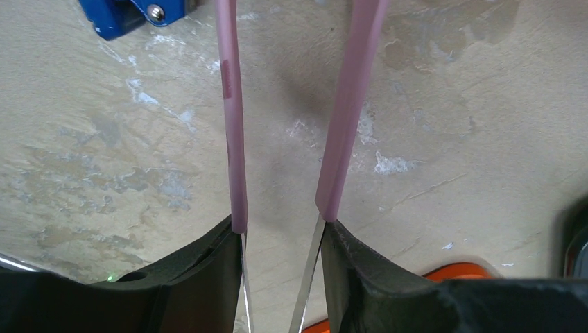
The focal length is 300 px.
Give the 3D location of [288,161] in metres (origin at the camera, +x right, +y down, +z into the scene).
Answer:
(-0.006, -0.005, 0.175)

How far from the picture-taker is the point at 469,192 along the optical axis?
184mm

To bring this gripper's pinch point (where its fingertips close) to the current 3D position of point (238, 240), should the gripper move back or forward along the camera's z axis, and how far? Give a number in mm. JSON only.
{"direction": "back", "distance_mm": 24}

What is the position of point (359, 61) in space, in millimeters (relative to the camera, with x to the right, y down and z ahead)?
(28, -50, 137)

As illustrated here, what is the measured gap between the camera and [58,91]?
15.4 cm

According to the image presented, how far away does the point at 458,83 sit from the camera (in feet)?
0.478

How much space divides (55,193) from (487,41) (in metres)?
0.265

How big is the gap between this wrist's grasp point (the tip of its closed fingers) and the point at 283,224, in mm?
58

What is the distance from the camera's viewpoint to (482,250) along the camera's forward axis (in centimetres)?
21.4

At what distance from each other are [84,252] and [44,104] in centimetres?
12.5

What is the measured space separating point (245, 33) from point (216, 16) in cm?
1.4

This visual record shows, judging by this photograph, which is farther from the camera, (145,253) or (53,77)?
(145,253)

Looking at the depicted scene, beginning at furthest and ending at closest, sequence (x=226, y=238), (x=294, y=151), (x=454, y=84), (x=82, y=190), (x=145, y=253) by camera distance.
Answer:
(x=145, y=253) > (x=82, y=190) > (x=294, y=151) > (x=454, y=84) > (x=226, y=238)

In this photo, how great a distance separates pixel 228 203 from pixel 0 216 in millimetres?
166

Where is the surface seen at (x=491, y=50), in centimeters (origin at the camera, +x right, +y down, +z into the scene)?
(9.0, -5.5, 13.6)

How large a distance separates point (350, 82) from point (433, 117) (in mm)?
50

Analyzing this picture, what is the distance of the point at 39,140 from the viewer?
171mm

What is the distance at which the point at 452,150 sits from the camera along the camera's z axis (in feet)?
0.549

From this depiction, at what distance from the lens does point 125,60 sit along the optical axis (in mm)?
144

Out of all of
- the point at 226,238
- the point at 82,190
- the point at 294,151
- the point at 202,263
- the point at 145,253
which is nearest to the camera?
the point at 202,263

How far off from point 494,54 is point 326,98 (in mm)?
80

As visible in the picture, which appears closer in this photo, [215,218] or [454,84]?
[454,84]

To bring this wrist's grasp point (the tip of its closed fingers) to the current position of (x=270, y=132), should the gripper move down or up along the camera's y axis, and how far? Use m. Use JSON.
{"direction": "up", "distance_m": 0.045}

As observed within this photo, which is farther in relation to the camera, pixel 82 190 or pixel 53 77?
pixel 82 190

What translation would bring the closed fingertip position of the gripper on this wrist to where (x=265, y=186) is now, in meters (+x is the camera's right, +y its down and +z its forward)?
(-0.013, -0.014, 0.038)

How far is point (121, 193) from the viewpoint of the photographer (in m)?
0.193

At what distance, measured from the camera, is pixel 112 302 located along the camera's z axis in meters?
0.043
